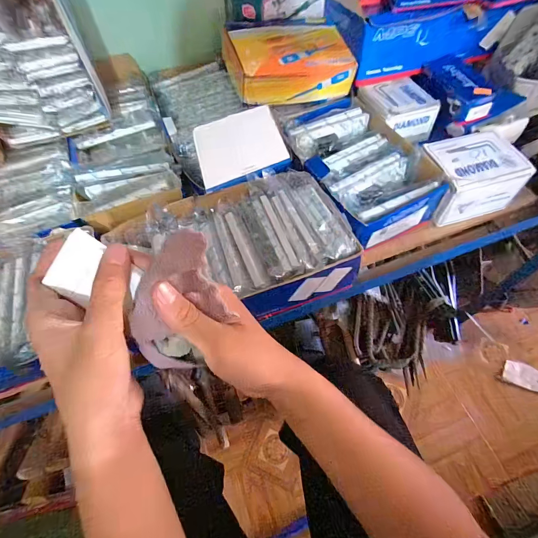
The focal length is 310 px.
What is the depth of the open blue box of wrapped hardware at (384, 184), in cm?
44.3
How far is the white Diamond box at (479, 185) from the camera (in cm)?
45.8
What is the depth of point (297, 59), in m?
0.456
